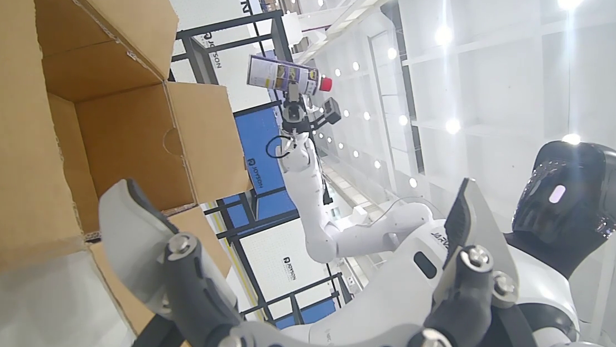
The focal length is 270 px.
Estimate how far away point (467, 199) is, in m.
0.106
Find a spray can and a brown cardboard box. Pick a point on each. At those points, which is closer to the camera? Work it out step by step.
Spray can: pixel (294, 74), depth ≈ 61.1 cm
Brown cardboard box: pixel (86, 107), depth ≈ 43.5 cm
Depths: 43.5 < 61.1
Closer to the camera: brown cardboard box
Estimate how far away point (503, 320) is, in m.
0.074
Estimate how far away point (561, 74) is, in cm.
282.9
